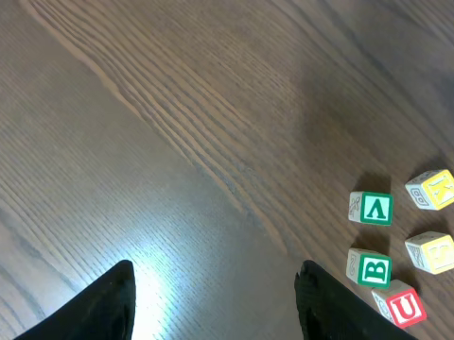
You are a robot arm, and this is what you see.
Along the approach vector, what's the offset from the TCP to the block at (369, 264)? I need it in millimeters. around 152 mm
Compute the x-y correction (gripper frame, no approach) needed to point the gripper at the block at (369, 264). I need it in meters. right 0.150 m, down 0.137 m
